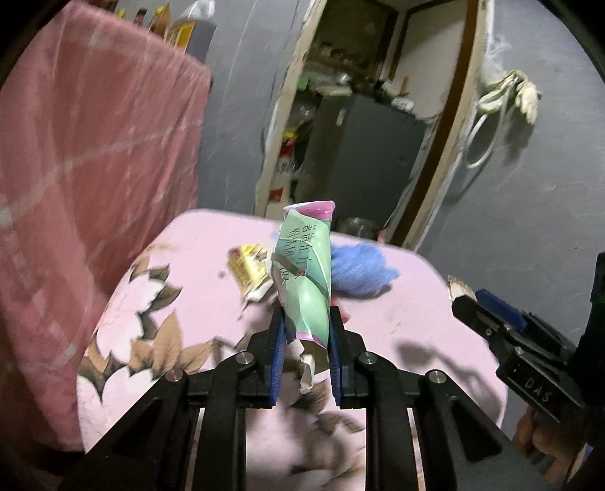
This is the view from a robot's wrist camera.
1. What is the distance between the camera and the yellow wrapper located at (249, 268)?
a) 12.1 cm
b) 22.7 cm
b
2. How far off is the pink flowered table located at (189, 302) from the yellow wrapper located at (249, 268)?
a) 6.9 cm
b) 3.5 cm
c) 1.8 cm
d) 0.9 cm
a
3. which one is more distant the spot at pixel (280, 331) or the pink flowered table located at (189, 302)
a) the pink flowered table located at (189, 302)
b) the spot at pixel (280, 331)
a
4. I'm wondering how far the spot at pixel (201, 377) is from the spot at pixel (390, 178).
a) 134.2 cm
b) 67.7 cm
a
